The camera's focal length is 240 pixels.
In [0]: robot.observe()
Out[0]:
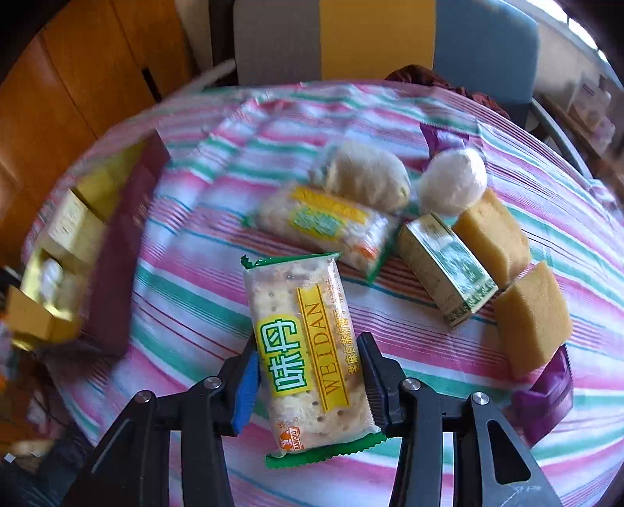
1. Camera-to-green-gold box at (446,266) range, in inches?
about 5 inches
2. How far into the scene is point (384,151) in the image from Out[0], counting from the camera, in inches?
about 7 inches
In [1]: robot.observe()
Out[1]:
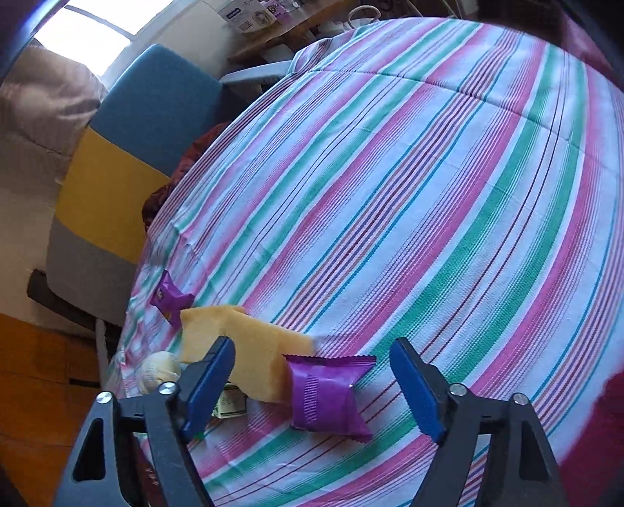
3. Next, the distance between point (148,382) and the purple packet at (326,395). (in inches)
about 9 inches
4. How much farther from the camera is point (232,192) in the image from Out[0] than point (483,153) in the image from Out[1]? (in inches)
3 inches
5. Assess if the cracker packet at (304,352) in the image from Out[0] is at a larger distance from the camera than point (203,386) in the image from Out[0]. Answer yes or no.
yes
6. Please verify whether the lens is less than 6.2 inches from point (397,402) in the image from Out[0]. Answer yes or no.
yes
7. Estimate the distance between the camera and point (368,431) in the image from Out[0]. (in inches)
about 3 inches
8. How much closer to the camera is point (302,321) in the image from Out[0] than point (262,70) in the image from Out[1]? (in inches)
15 inches
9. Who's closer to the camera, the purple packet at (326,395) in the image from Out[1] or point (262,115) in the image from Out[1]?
the purple packet at (326,395) in the image from Out[1]
